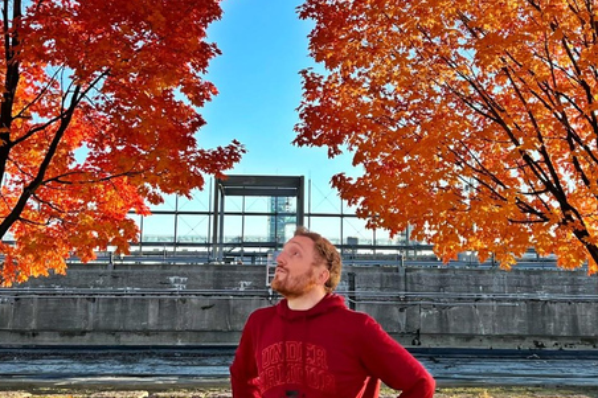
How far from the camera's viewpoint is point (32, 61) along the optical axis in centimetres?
1060

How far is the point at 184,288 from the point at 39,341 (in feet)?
20.5

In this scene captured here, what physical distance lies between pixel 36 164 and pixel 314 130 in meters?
5.17

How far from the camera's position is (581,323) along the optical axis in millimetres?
30957

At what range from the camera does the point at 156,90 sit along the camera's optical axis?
1035cm

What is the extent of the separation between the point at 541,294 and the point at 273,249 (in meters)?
12.3

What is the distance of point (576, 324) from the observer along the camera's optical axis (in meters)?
30.9

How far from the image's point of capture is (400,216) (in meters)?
11.4

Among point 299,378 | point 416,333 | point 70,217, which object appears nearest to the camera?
point 299,378

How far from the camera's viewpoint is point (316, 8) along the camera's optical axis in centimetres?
1306

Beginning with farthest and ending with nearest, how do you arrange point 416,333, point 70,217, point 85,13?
point 416,333
point 70,217
point 85,13

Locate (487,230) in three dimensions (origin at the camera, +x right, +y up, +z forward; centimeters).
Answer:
(298, -49, 1180)

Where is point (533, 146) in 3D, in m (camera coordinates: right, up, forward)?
(3.23, 0.75, 10.20)

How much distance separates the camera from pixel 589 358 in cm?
2710

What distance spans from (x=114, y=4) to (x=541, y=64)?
6681 mm

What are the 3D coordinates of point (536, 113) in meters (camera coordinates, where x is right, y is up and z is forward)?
(3.83, 1.42, 11.94)

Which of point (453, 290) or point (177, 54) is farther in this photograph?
point (453, 290)

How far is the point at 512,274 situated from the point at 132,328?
16.2m

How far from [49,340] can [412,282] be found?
15.3m

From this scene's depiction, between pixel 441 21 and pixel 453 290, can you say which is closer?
pixel 441 21

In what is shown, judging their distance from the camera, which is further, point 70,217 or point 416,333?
point 416,333

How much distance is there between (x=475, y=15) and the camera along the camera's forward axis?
11.6 metres

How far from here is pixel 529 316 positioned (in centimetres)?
3079
